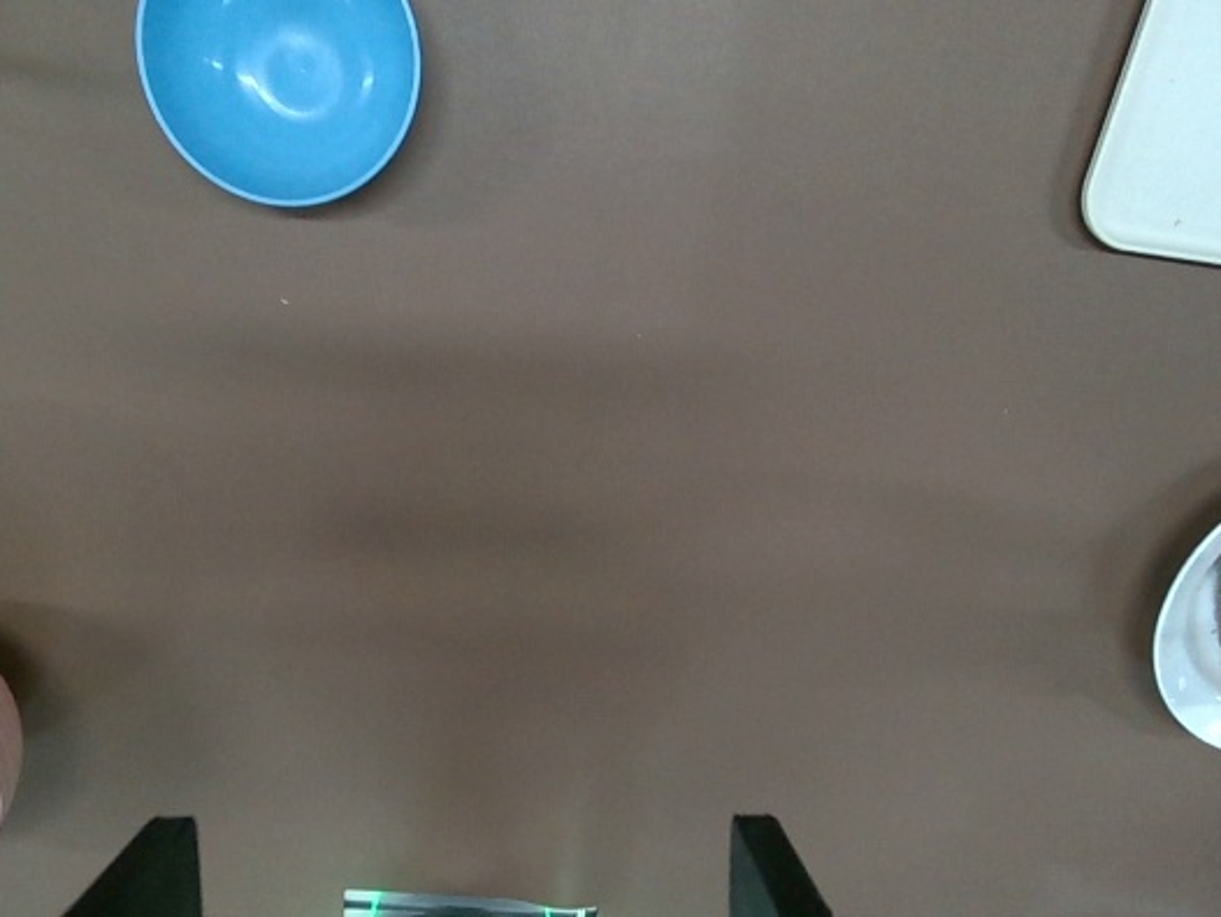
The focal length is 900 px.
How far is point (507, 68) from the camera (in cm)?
47.6
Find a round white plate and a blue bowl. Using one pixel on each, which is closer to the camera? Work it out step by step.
Round white plate: pixel (1205, 697), depth ≈ 60.8 cm
Blue bowl: pixel (277, 40), depth ≈ 45.9 cm
Comparison: 45.9 < 60.8
Answer: blue bowl
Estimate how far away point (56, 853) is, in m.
0.66
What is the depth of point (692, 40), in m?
0.47
